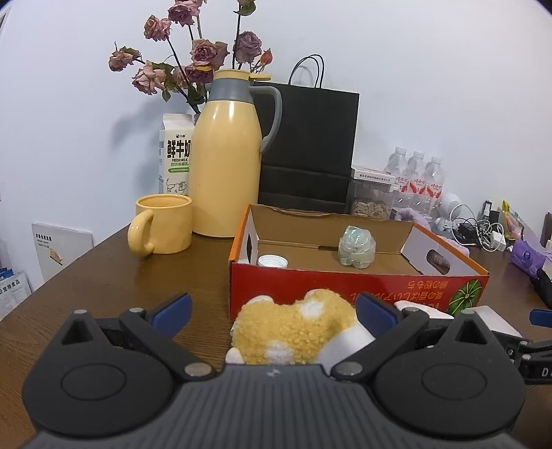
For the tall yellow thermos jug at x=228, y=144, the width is 0.13 meters.
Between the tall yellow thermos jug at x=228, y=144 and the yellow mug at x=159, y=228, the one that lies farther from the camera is the tall yellow thermos jug.
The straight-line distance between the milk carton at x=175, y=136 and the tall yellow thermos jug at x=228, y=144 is 0.17 meters.
